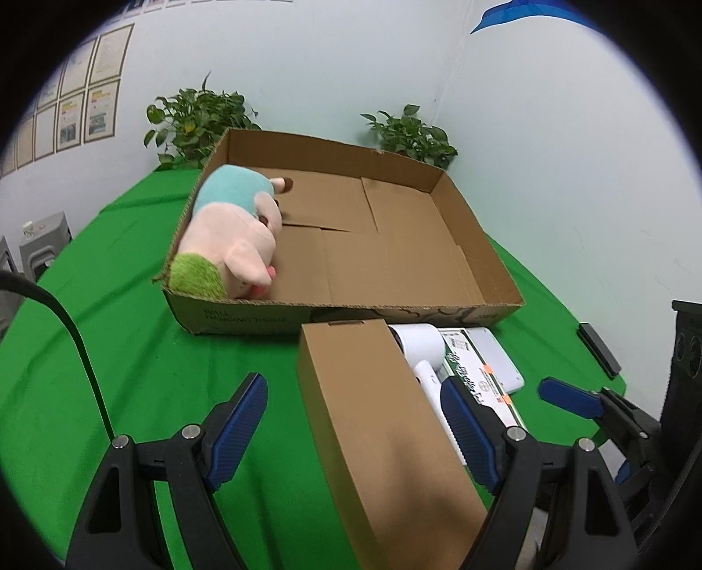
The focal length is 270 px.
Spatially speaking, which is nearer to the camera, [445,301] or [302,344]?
[302,344]

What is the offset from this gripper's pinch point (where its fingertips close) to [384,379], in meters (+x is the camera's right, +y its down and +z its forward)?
(0.021, 0.022, 0.065)

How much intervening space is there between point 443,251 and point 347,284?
21.4 centimetres

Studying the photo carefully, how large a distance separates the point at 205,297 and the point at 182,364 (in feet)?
0.27

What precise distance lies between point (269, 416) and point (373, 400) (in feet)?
0.31

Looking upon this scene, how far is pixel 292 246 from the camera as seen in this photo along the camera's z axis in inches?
13.67

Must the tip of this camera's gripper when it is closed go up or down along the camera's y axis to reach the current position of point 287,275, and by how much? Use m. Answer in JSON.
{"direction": "up", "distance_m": 0.070}

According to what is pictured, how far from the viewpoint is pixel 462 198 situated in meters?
0.48

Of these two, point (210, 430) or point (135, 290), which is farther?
point (135, 290)

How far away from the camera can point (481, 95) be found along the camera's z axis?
0.80 meters

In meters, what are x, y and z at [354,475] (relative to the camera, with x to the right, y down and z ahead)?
(-0.001, 0.099, 0.135)

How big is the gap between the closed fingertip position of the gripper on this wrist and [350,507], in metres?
0.09

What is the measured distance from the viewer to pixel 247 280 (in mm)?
211

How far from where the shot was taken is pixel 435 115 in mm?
1118

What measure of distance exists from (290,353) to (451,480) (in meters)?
0.19

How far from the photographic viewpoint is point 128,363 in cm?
19.7

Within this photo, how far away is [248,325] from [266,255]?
69 millimetres

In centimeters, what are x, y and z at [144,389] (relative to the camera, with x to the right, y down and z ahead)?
(-19.7, 7.9, 18.6)

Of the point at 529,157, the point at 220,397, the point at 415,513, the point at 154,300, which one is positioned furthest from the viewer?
the point at 529,157

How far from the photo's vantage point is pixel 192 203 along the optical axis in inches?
9.69

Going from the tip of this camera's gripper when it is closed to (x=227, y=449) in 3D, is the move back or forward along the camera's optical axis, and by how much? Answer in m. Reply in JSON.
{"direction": "back", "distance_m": 0.059}

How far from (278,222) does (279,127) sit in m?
1.16

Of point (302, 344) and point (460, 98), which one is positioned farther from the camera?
point (460, 98)

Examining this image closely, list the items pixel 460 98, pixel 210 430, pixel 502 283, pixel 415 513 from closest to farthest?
pixel 210 430 → pixel 415 513 → pixel 502 283 → pixel 460 98

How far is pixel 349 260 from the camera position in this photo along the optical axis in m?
0.37

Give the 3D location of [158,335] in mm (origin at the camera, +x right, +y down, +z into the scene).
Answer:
(-214, 34, 234)

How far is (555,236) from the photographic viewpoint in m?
0.62
